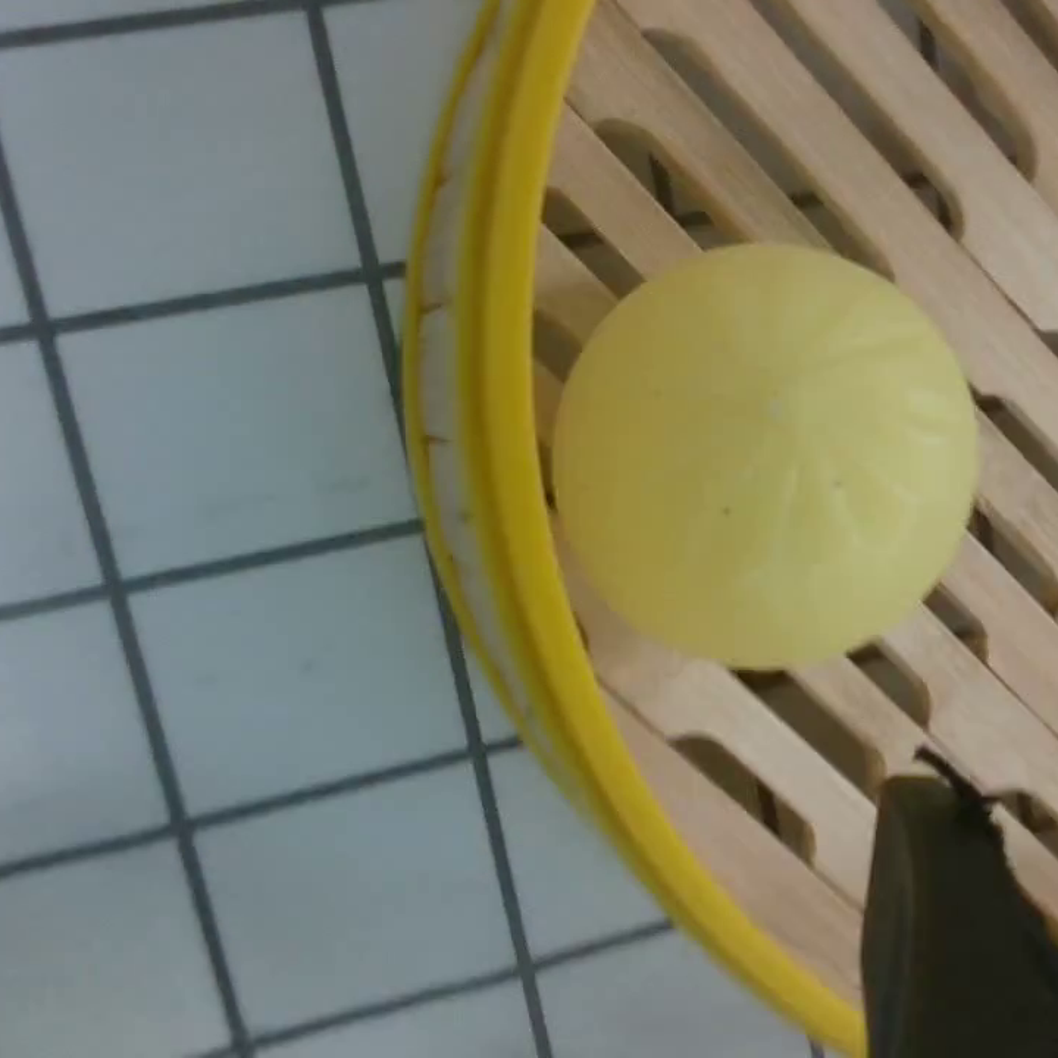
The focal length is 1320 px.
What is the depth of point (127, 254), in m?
0.199
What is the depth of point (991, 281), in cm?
20.3
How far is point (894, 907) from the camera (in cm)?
10.3
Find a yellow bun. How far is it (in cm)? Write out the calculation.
Pixel: (763, 445)
Edges: (561, 397), (968, 513)
Size in the image = sqrt((968 - 561)^2 + (513 - 397)^2) = 423 px
Physical size: about 5.4 cm
Depth = focal length * physical size / size in the image = 1320 * 5.4 / 423 = 16.9 cm
